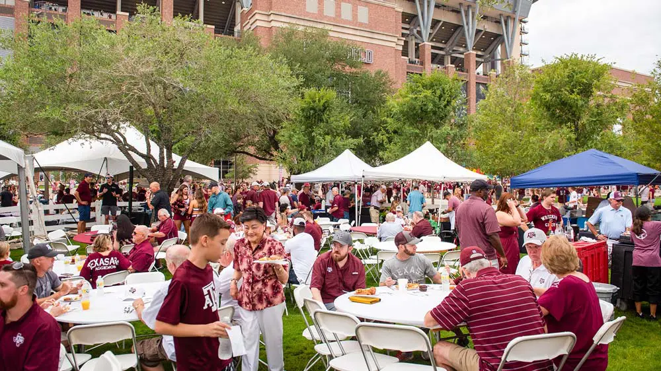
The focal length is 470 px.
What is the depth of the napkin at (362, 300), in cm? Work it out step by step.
Endpoints: (348, 297), (380, 300)
Actual span ≈ 30.7 cm
Apparent span = sqrt((380 - 348)^2 + (300 - 297)^2) = 32 px
Distance from the camera = focal length * actual span / apparent span = 470 * 30.7 / 32 = 450.9 cm
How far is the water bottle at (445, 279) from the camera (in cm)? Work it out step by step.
Endpoints: (445, 265), (446, 290)
Actual span ≈ 27.8 cm
Apparent span = sqrt((446 - 445)^2 + (290 - 265)^2) = 25 px
Distance from the camera = focal length * actual span / apparent span = 470 * 27.8 / 25 = 522.6 cm
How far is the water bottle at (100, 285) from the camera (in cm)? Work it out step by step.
Endpoints: (100, 276), (100, 292)
Actual span ≈ 17.2 cm
Apparent span = 292 - 276 = 16 px
Distance from the camera = focal length * actual span / apparent span = 470 * 17.2 / 16 = 505.2 cm
